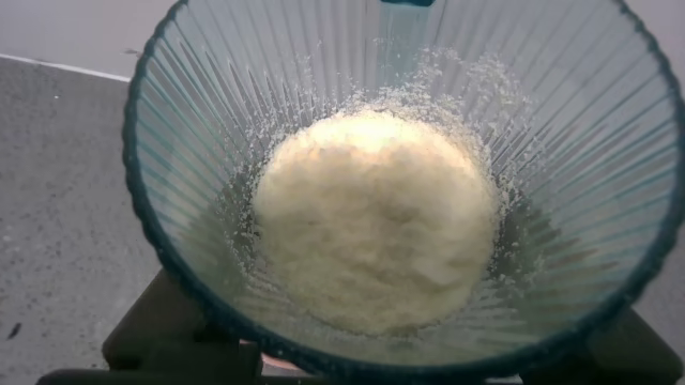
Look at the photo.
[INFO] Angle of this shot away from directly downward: 33°
